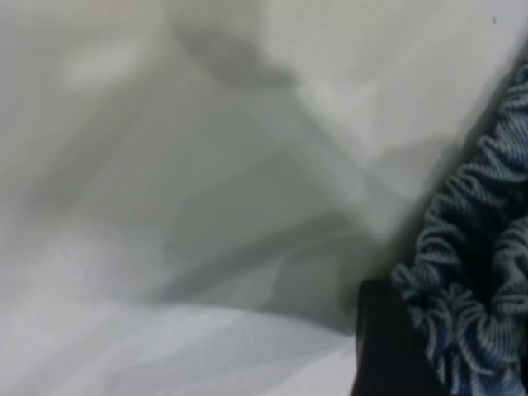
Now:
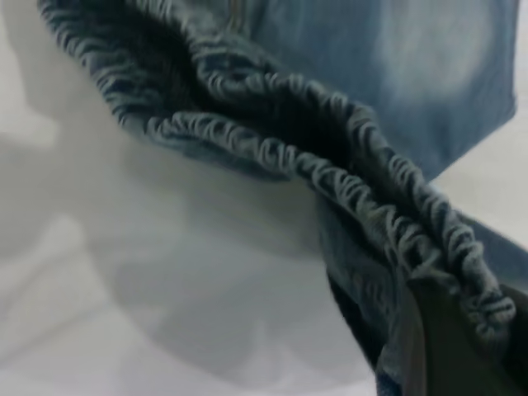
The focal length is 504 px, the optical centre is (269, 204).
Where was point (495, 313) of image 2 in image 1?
on the gripper
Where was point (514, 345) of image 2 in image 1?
on the gripper
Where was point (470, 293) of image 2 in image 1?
on the gripper
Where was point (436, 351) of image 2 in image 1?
on the gripper
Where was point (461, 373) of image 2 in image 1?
on the gripper
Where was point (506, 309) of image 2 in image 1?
on the gripper
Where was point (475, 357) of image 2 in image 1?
on the gripper
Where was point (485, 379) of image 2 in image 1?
on the gripper
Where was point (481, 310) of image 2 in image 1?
on the gripper
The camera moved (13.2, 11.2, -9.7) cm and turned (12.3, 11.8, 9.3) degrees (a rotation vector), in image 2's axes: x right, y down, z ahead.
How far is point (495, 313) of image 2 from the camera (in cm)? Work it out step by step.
In image 1: it moves with the camera, so can't triangulate
Estimated depth ≈ 10.9 cm
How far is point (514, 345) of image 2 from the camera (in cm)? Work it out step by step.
In image 1: it moves with the camera, so can't triangulate
Estimated depth ≈ 9.9 cm
